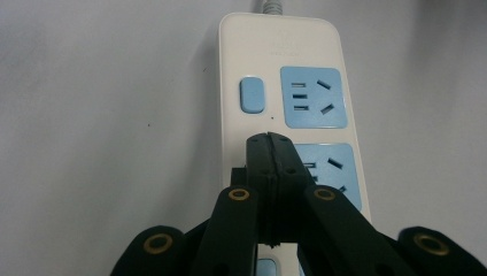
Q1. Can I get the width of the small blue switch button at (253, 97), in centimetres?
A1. 1.2

